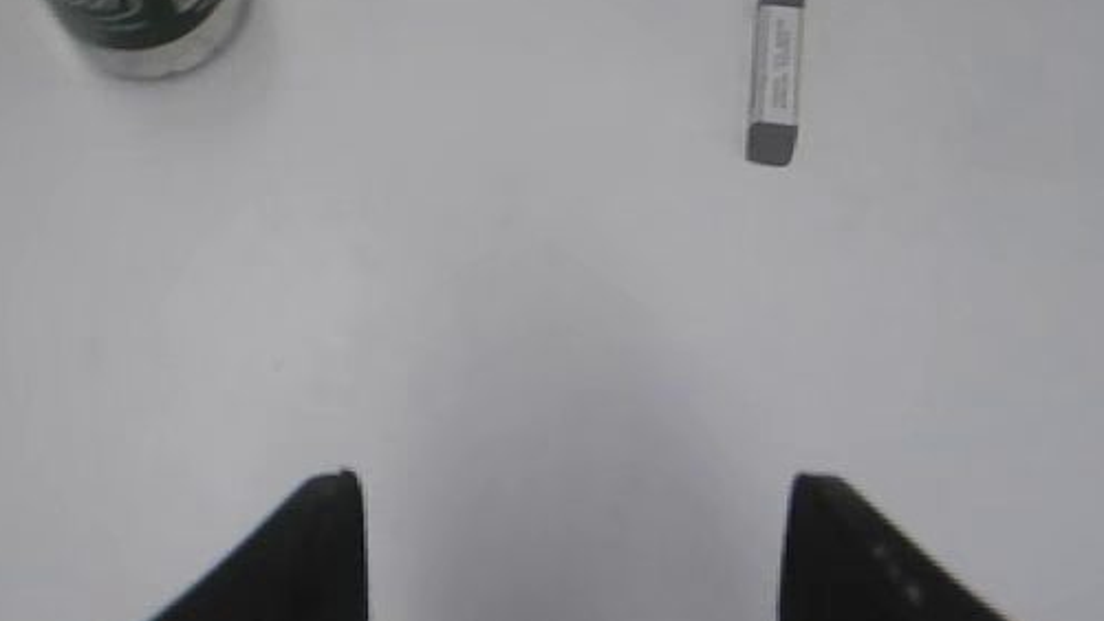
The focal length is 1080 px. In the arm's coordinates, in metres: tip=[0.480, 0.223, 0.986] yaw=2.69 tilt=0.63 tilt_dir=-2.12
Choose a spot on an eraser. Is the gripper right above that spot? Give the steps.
Eraser: at (781, 3)
Spot straight below the gripper: (504, 565)
Error right in the image ~ 0.090 m
Error up in the image ~ 0.188 m
Image right, in the arm's axes = (cos(yaw), sin(yaw)) = (cos(2.69), sin(2.69)) = (-0.900, 0.436)
Image up, in the arm's axes = (-sin(yaw), cos(yaw)) = (-0.436, -0.900)
Move = error right * image right + error up * image up = 0.090 * (-0.900, 0.436) + 0.188 * (-0.436, -0.900) = (-0.163, -0.130) m
Goal = tip + move = (0.480, 0.223) + (-0.163, -0.130) = (0.317, 0.093) m
Distance to move = sqrt((-0.163)**2 + (-0.130)**2) = 0.208 m
Lined up (within 0.02 m)? 0.208 >= 0.02, so no
